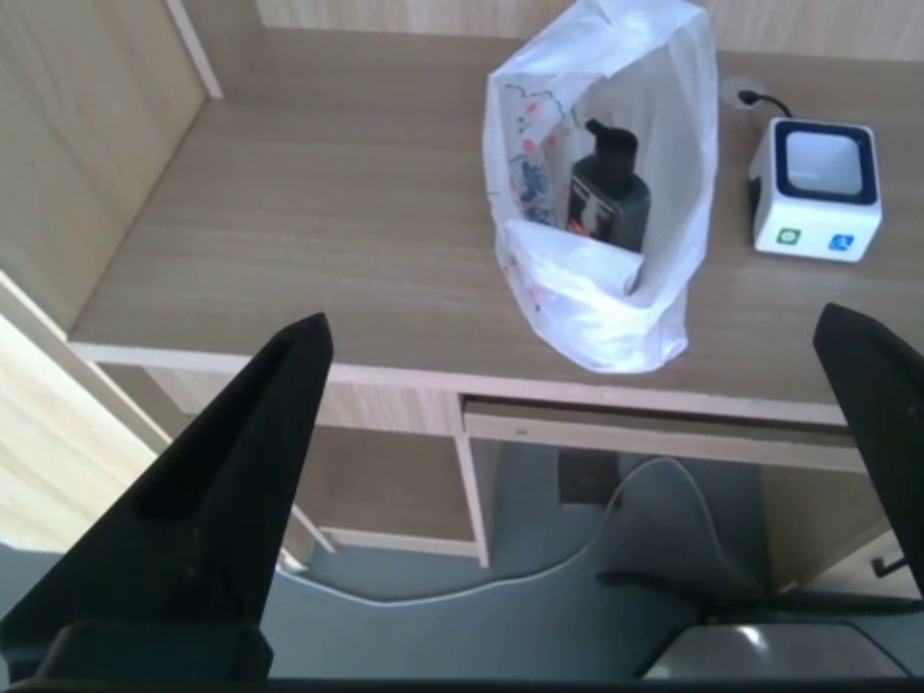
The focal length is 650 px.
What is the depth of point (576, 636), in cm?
107.8
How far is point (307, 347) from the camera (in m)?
0.12
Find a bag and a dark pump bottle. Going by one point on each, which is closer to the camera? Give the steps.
Bag: pixel (616, 66), depth ≈ 63.5 cm
Dark pump bottle: pixel (609, 199), depth ≈ 48.6 cm
Comparison: 48.6 < 63.5
Closer to the camera: dark pump bottle
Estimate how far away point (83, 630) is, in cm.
6.6
